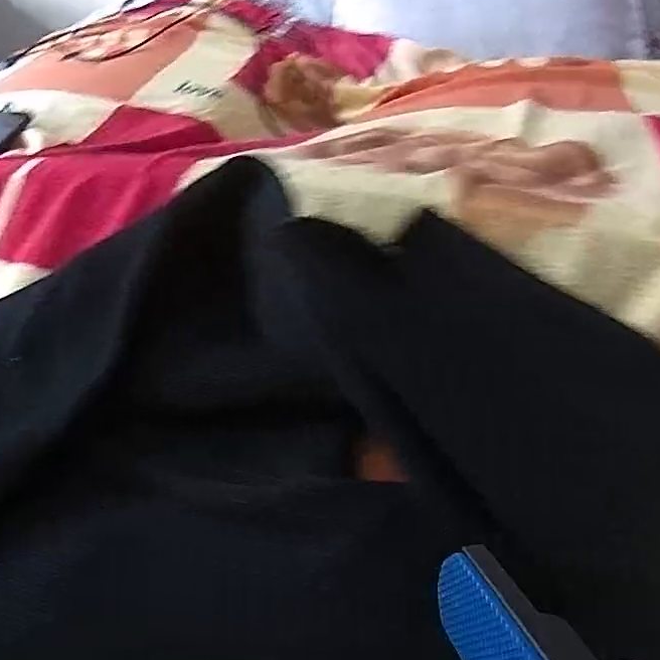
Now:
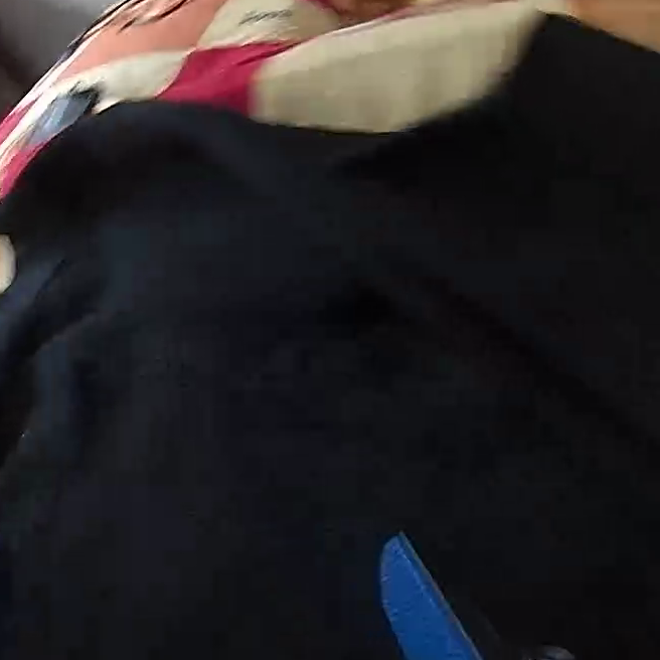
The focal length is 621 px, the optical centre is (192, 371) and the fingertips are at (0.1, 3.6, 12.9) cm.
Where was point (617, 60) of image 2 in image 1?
[474, 256]
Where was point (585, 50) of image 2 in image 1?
[449, 243]
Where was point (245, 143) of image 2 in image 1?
[157, 229]
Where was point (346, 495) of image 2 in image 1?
[228, 538]
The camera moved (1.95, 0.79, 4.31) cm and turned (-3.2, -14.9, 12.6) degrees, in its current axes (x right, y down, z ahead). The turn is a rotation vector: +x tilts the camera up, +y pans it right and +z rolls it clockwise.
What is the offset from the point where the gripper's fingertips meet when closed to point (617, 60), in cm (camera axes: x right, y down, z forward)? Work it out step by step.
Match in image 1: (474, 256)
Lens distortion: too large to triangulate
Depth by eye ≈ 13.2 cm
Right of the camera ≈ 12.4 cm
Down from the camera ≈ -9.0 cm
From the fingertips = (right, down, depth) - fingertips = (12.4, -9.0, 13.2) - (0.1, 3.6, 12.9) = (12.3, -12.6, 0.3) cm
Would the fingertips close on that exact spot? no
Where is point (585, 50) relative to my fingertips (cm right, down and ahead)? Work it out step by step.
Match in image 1: (449, 243)
Lens distortion: too large to triangulate
Depth by eye ≈ 14.0 cm
Right of the camera ≈ 11.8 cm
Down from the camera ≈ -9.6 cm
From the fingertips = (right, down, depth) - fingertips = (11.8, -9.6, 14.0) - (0.1, 3.6, 12.9) = (11.7, -13.2, 1.1) cm
Would the fingertips close on that exact spot? no
